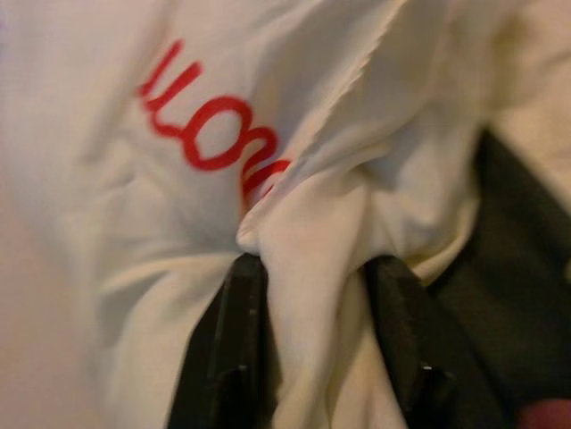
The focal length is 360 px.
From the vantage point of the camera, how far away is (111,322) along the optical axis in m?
0.12

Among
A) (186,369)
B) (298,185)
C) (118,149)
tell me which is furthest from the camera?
(118,149)

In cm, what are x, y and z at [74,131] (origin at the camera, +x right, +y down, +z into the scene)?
(-7.5, -2.8, 12.9)

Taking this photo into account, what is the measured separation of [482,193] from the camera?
113mm

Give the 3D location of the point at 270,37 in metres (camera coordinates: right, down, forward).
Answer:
(-0.003, -0.038, 0.081)

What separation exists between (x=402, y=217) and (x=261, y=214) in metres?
0.04

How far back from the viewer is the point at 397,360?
0.07m

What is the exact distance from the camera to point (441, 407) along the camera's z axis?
6.6 centimetres

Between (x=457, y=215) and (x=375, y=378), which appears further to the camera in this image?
(x=457, y=215)

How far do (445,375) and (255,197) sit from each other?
0.193ft

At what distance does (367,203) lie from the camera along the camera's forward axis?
0.304 ft

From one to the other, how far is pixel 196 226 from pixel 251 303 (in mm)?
36

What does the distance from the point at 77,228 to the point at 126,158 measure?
3.4 centimetres

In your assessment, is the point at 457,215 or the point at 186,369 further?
the point at 457,215

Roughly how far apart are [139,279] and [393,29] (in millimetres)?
98

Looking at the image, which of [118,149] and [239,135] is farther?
[118,149]

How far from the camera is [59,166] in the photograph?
134 mm

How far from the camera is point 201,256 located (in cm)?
10.8

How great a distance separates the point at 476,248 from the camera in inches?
4.29

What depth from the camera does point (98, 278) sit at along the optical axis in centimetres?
12.1

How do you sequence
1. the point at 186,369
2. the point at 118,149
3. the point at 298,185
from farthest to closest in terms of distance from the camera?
the point at 118,149, the point at 298,185, the point at 186,369

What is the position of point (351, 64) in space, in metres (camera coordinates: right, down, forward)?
(0.015, -0.033, 0.082)

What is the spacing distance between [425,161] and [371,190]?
0.02 meters
